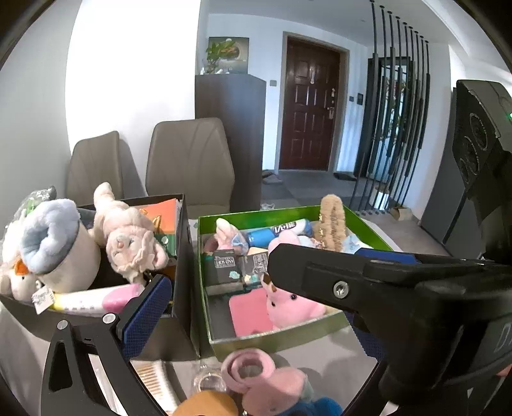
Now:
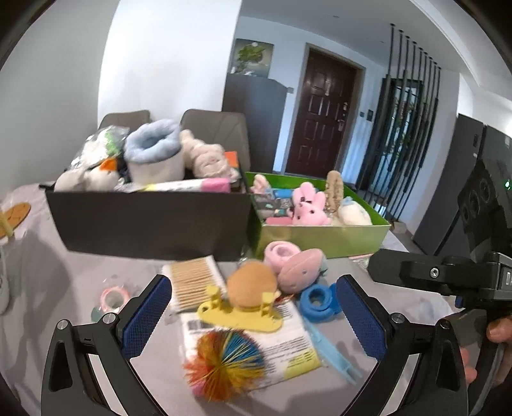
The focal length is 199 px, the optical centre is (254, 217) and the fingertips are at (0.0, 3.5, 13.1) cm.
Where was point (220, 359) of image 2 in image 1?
out of view
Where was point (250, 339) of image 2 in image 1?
out of view
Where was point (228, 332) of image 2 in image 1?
out of view
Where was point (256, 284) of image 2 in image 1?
out of view
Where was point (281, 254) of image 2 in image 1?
[244, 371]
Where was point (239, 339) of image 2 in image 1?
out of view
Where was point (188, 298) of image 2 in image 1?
out of view
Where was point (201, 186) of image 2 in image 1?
[102, 305]
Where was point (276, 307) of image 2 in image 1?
out of view
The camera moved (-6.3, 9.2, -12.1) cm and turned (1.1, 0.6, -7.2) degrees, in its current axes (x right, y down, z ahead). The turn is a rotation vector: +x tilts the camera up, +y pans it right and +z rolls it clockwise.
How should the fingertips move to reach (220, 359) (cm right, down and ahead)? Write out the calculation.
Same point in image 1: out of view, so can't triangulate
Depth by eye ≈ 13.1 cm
Right of the camera ≈ -2.8 cm
Down from the camera ≈ 11.8 cm
From the fingertips = (right, down, depth) − fingertips = (-2.8, 11.8, 13.1) − (0.0, 3.5, 13.1) = (-2.8, 8.3, 0.0) cm
Is that point where the fingertips would close? no
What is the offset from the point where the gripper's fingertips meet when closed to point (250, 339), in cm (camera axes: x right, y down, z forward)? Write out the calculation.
Same point in image 1: out of view, so can't triangulate
Depth by eye ≈ 15.8 cm
Right of the camera ≈ -0.4 cm
Down from the camera ≈ 11.3 cm
From the fingertips = (right, down, depth) − fingertips = (-0.4, 11.3, 15.8) − (0.0, 3.5, 13.1) = (-0.4, 7.8, 2.7) cm
Is that point where the fingertips would close? no
